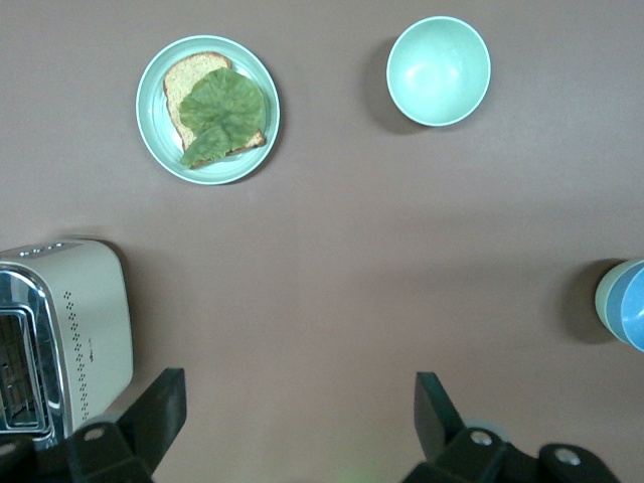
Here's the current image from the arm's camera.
**From the camera, how far is the spot at pixel [574, 24]?
A. 108.9 cm
B. 54.4 cm
C. 218.0 cm**
B

**From the camera, how far is the spot at pixel [367, 332]?
A. 124.5 cm
B. 62.2 cm
C. 31.0 cm**
B

**From the camera, how far is the spot at pixel [133, 361]?
A. 22.8 cm
B. 13.7 cm
C. 62.9 cm
D. 37.8 cm**
C

